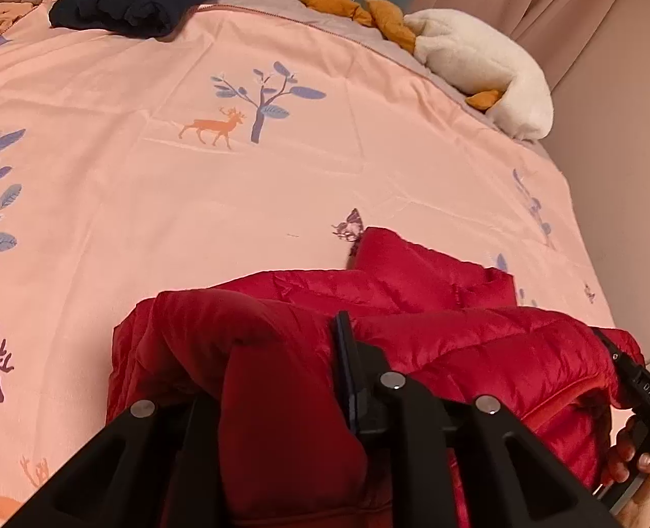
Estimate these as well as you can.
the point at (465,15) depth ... 56 centimeters
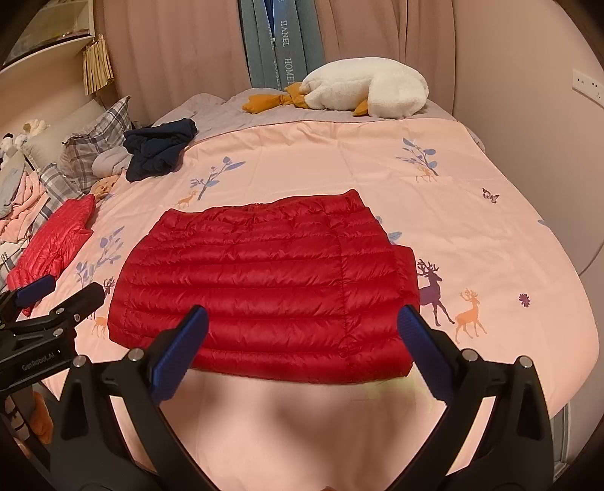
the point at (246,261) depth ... 27 centimeters
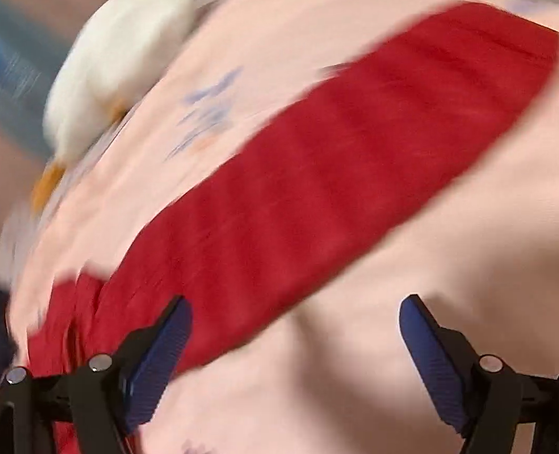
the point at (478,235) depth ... 12 centimeters
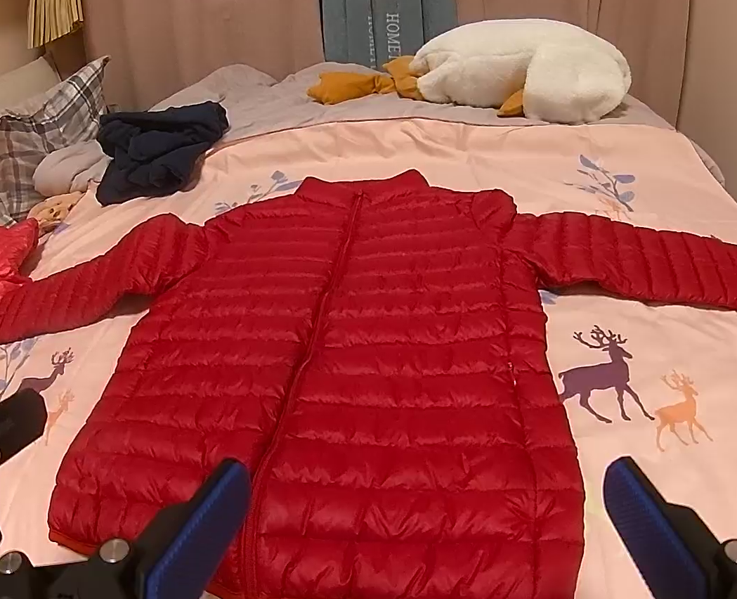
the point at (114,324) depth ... 48 centimeters
